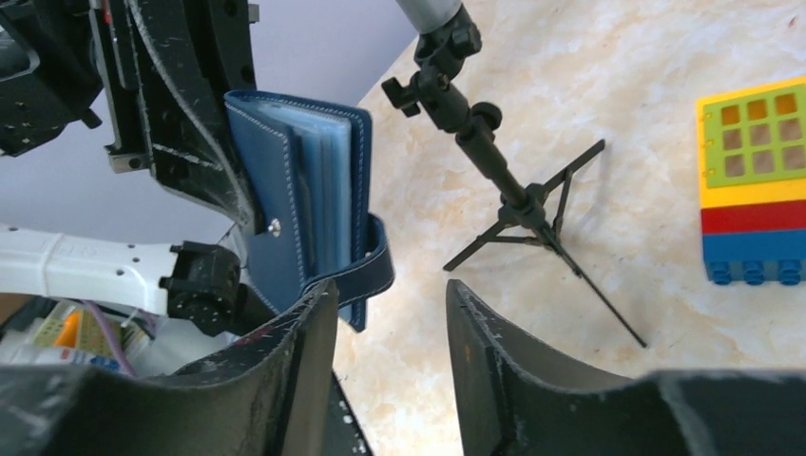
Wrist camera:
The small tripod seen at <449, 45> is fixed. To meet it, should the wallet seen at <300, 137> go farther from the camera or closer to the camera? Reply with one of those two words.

Farther.

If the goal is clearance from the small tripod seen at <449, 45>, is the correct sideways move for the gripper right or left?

Left.

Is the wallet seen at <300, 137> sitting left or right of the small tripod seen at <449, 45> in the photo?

Left.

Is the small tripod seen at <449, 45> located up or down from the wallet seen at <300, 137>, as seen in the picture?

Up.

